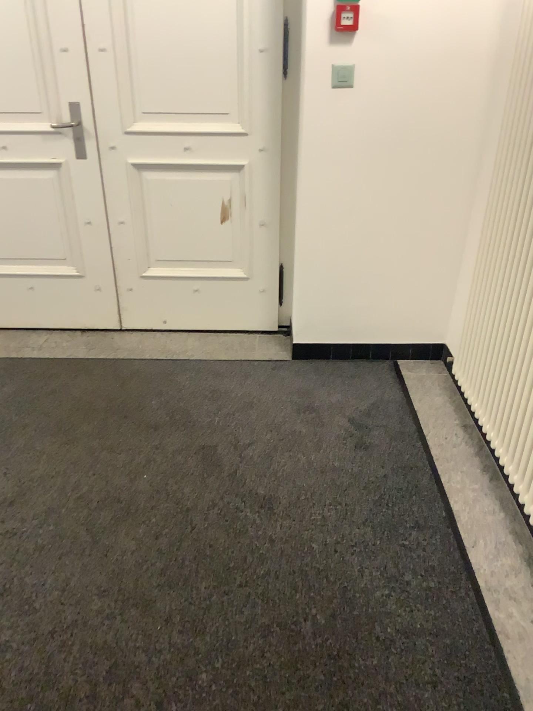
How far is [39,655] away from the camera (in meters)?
1.54

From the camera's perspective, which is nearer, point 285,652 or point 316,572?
point 285,652

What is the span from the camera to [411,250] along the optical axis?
2.69 m

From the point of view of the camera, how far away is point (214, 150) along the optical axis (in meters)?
2.75

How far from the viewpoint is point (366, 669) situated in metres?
1.51

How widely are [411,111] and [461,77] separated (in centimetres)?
22

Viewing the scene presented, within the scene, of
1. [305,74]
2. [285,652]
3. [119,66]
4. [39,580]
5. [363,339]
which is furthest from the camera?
[363,339]

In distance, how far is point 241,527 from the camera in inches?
76.6

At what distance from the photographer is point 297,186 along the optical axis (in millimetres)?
2572

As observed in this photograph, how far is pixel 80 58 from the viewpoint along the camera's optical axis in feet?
8.48

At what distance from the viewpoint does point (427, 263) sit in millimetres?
2721

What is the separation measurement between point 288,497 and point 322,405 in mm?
610

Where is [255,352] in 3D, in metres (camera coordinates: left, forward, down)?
(0.05, 3.01, 0.03)

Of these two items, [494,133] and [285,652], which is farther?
[494,133]

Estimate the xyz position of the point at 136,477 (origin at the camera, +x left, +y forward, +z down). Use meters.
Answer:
(0.47, 2.17, 0.48)

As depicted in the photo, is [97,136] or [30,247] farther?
[30,247]

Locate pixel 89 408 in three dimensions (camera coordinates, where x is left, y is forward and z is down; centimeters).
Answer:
(77, 257, 26)

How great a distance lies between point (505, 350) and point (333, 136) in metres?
1.13

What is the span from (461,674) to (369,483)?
2.41ft

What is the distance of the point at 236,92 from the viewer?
2646 millimetres

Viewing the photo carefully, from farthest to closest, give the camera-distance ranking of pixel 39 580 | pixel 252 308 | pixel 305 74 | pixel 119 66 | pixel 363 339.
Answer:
pixel 252 308
pixel 363 339
pixel 119 66
pixel 305 74
pixel 39 580

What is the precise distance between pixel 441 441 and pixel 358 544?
2.19 feet

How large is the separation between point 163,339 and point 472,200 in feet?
5.45
